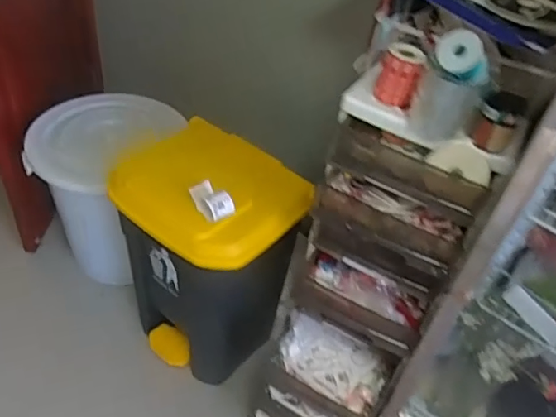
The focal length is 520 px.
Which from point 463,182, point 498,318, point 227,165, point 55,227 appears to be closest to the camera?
point 463,182

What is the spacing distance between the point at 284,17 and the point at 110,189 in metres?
1.125

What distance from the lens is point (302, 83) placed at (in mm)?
2130

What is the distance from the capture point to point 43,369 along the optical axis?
1.731 meters

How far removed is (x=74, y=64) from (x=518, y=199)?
1887 mm

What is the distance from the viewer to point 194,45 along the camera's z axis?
2254mm

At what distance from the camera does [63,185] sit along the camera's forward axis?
1626 mm

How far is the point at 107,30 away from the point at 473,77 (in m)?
1.908

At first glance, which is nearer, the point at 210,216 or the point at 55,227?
the point at 210,216

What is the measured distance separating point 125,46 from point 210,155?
1256mm

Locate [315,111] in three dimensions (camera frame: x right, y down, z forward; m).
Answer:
(0.153, -0.394, 2.122)

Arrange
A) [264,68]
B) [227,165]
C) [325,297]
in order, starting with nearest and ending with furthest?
[325,297] < [227,165] < [264,68]

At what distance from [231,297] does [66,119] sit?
0.748m

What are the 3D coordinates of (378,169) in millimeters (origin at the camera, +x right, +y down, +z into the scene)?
(189, -74, 983)

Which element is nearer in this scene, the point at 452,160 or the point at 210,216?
the point at 452,160

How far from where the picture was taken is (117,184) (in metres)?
1.288

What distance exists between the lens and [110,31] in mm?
2318

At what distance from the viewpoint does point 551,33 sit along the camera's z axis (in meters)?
0.925

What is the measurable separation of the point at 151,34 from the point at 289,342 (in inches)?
61.38

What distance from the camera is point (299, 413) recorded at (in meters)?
1.343

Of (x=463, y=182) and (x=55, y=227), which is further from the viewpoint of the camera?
(x=55, y=227)

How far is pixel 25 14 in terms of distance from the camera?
5.357 feet

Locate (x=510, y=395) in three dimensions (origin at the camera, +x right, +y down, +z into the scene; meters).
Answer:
(0.526, 0.423, 1.185)
